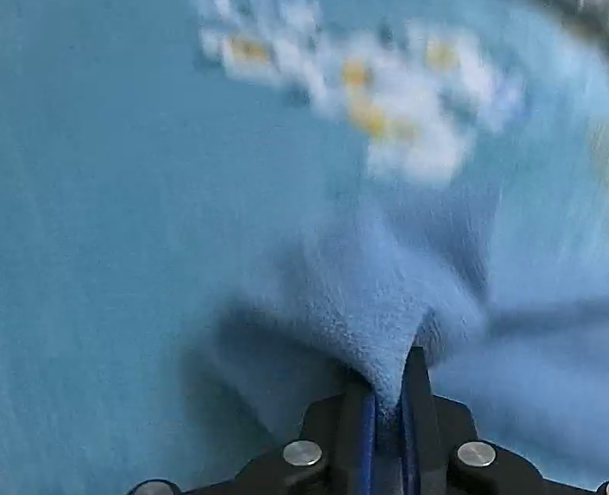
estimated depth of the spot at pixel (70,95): 21.1 centimeters
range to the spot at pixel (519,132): 29.8 centimeters
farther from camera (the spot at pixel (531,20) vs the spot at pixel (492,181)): The spot at pixel (531,20)
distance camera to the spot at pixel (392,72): 28.8 centimeters
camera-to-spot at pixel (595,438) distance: 19.4 centimeters
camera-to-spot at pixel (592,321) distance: 23.2 centimeters
